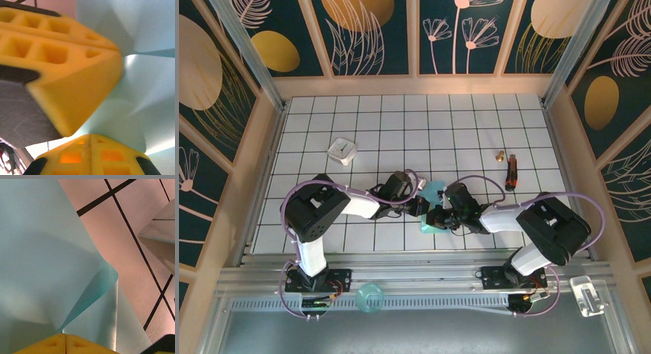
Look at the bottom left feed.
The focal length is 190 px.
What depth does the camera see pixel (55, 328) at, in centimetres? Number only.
9.6

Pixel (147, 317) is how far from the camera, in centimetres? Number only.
16.0

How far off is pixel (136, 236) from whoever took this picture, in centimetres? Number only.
17.1

